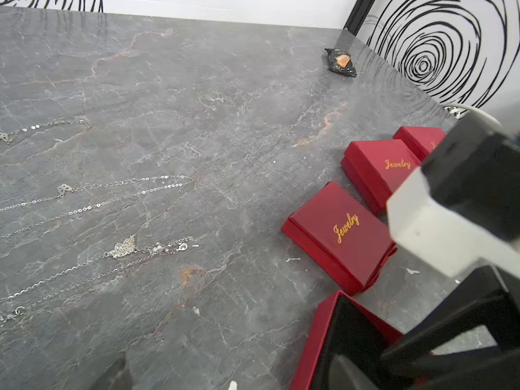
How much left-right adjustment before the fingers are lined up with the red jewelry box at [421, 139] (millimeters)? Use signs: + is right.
+265
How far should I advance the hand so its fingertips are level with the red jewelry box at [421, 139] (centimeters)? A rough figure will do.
32
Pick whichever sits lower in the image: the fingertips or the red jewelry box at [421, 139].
the fingertips
